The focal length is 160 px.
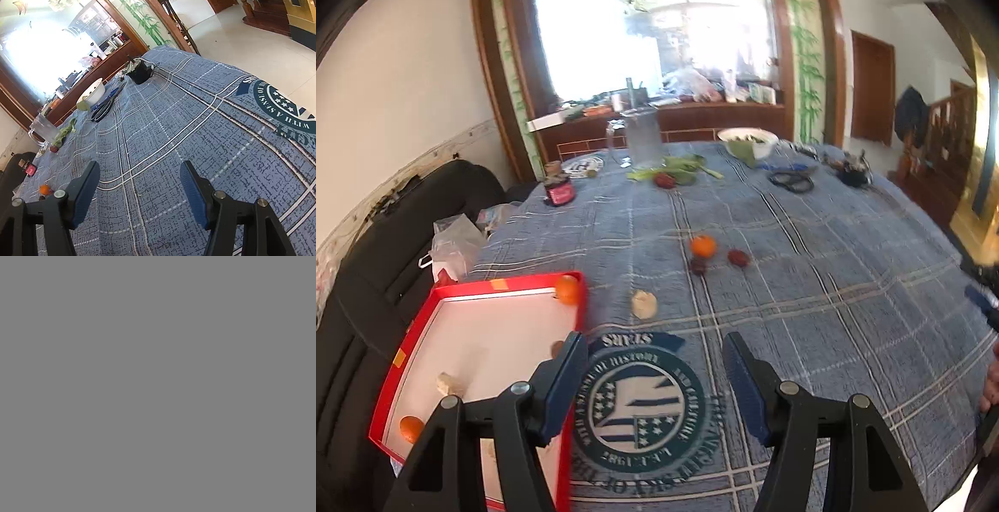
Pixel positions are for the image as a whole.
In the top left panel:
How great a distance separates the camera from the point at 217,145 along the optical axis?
149 mm

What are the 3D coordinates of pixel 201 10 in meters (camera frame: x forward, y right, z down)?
(3.197, 1.276, -3.121)

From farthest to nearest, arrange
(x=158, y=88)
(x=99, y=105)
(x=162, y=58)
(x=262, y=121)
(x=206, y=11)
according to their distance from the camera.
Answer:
(x=206, y=11) > (x=99, y=105) > (x=162, y=58) > (x=158, y=88) > (x=262, y=121)

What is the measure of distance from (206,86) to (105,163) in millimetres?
208

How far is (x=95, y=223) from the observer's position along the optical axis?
172 mm

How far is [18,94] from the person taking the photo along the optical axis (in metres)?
1.055

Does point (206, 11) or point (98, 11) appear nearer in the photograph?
point (98, 11)

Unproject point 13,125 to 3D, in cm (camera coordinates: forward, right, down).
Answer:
(125.9, -170.9, -1.5)

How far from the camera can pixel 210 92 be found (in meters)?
0.203

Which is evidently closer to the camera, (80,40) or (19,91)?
(80,40)

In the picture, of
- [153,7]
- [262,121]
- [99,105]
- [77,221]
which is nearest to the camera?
[77,221]

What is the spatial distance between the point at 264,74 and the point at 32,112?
7.537 ft

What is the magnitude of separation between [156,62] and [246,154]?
378 millimetres

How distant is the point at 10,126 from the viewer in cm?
122.1

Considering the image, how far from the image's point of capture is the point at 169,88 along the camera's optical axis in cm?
30.6

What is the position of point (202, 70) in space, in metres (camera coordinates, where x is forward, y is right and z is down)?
(0.256, 0.081, -0.100)

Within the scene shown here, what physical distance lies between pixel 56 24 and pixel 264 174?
1.411 meters

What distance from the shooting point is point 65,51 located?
3.213ft

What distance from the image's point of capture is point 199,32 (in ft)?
9.531

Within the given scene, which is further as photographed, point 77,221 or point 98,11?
point 98,11

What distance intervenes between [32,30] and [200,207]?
151.4 centimetres

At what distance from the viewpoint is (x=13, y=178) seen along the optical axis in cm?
89.4

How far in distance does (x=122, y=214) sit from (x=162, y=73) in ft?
0.996
